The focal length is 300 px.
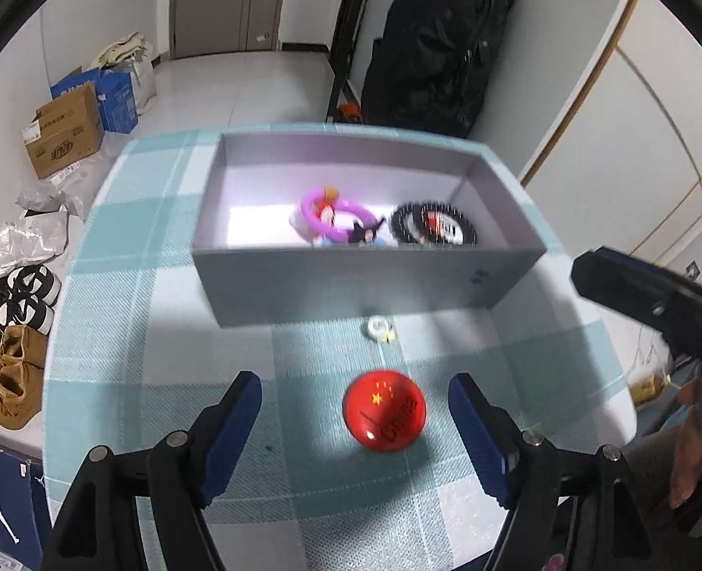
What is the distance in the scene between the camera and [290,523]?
103 mm

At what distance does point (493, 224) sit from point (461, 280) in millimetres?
66

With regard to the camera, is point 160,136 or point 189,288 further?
point 160,136

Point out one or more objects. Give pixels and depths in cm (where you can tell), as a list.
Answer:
- black beaded bracelet (434, 223)
- open grey box (369, 281): 13.9 cm
- red domed badge (384, 410): 13.7 cm
- purple ring (327, 212)
- teal plaid tablecloth (158, 359): 13.3 cm

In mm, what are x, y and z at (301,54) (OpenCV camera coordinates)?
(-365, -1731, 1738)

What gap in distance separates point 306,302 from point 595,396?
9.04 inches

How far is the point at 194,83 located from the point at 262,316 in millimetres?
1795

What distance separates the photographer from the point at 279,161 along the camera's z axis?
0.178 meters

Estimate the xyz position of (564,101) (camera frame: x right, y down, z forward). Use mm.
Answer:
(291, -259, 278)

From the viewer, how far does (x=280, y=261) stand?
11.6cm

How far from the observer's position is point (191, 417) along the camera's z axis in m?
0.121

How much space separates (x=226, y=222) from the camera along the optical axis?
0.599ft

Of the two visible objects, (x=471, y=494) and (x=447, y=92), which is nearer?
(x=471, y=494)

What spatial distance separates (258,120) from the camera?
3.444ft

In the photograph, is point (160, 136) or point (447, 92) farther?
point (447, 92)

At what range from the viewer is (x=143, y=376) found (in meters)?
0.125

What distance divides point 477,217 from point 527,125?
0.306 metres

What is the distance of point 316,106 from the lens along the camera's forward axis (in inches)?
47.29
